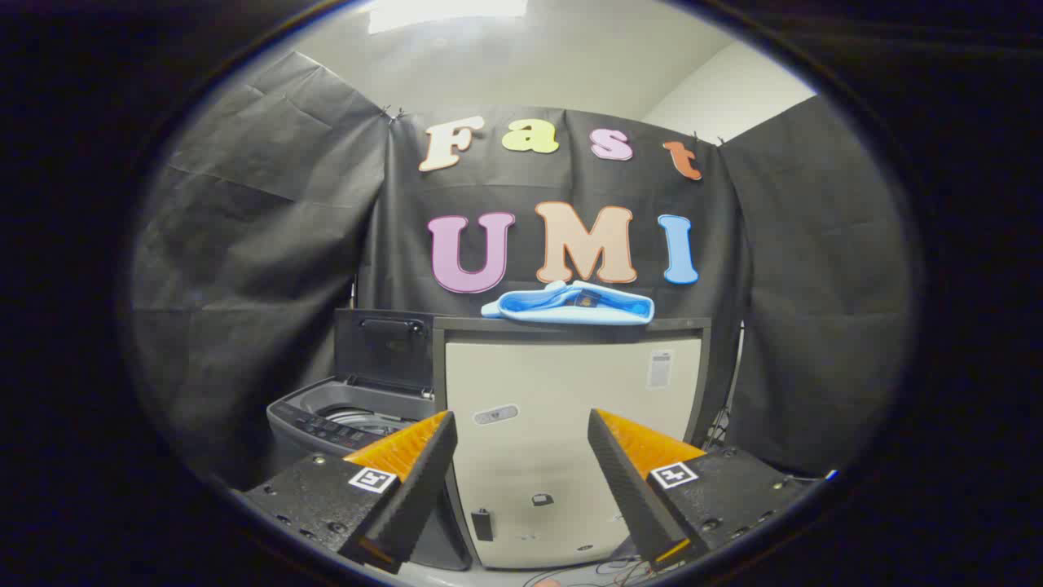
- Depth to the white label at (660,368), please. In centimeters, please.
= 33
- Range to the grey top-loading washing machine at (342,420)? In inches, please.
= 20
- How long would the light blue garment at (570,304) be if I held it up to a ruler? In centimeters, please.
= 19
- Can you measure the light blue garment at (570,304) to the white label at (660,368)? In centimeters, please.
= 17
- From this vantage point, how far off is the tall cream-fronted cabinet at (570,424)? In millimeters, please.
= 320
